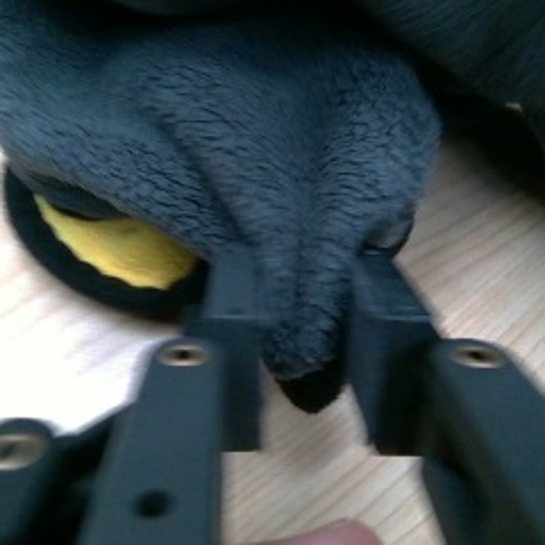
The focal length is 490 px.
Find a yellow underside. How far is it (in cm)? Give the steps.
Position in the image: (121, 244)
Edge pixels: (100, 270), (121, 220)
Size in the image = sqrt((121 - 100)^2 + (270 - 220)^2) = 54 px
True size: about 1.3 cm
Depth = focal length * true size / size in the image = 490 * 1.3 / 54 = 11.8 cm
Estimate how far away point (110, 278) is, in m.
0.114
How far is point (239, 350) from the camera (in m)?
0.072
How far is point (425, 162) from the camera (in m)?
0.092
